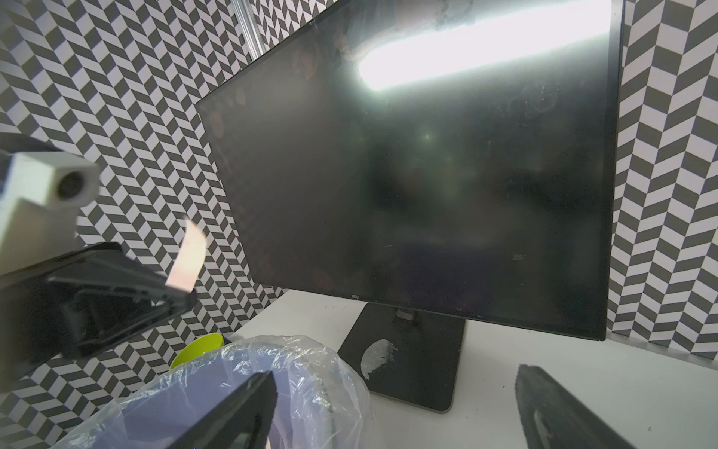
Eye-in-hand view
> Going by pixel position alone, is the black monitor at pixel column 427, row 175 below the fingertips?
no
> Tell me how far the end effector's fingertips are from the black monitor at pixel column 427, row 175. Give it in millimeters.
approx. 217 mm
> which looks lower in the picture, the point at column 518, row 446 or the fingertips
the point at column 518, row 446
